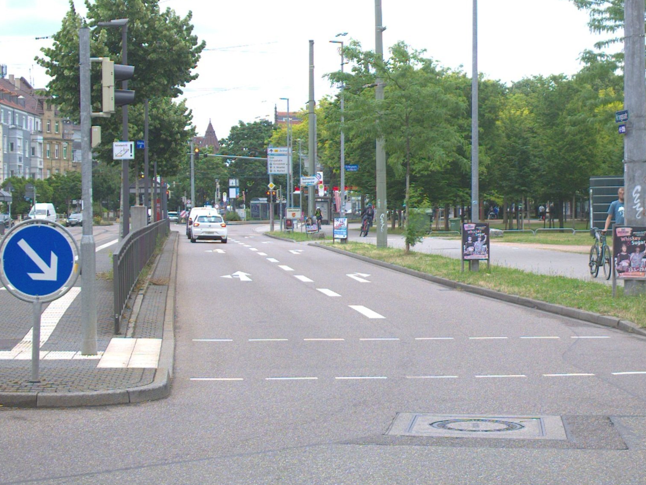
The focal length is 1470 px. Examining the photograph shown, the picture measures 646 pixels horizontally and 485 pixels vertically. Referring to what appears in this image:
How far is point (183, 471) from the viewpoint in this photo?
28.9 ft

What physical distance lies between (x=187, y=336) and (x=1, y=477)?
9405 millimetres

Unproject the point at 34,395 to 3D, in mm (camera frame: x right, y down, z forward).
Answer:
(-2273, 1193, 11642)

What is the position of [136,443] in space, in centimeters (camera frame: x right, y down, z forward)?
(-125, 134, 986)

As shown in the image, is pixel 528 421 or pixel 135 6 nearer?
pixel 528 421

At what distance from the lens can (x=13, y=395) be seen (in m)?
11.6

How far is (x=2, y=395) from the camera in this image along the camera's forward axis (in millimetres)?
11607

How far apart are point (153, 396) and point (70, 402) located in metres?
0.67

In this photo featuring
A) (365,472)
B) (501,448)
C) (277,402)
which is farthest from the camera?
(277,402)

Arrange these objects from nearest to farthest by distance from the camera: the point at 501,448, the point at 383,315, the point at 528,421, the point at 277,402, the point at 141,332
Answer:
the point at 501,448
the point at 528,421
the point at 277,402
the point at 141,332
the point at 383,315

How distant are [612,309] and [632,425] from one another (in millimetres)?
10865

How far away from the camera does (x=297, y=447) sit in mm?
9767

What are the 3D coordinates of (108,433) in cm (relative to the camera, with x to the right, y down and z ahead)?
(-150, 132, 1033)

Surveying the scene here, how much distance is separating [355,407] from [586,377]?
3146 mm

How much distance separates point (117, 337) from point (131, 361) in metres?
2.55

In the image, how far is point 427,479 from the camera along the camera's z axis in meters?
8.62

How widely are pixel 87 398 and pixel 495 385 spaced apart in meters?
3.95

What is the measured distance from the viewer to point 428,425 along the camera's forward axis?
10789 mm

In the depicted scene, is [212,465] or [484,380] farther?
[484,380]

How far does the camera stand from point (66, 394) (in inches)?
463

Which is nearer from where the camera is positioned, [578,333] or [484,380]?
[484,380]

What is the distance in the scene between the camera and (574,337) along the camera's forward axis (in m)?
18.2

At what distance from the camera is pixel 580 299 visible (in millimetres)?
23457
